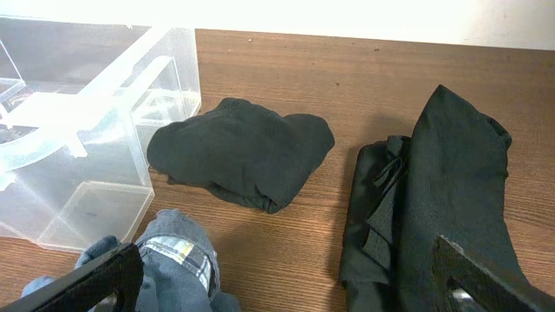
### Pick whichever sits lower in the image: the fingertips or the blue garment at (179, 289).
the blue garment at (179, 289)

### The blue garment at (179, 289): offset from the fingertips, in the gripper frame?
4.7 cm left / 4.7 cm down / 2.6 cm forward

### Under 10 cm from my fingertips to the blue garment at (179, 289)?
yep

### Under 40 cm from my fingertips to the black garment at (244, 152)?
yep

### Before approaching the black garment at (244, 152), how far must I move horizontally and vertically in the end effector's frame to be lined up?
3.1 cm left / 3.8 cm down

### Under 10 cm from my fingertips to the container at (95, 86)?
nope

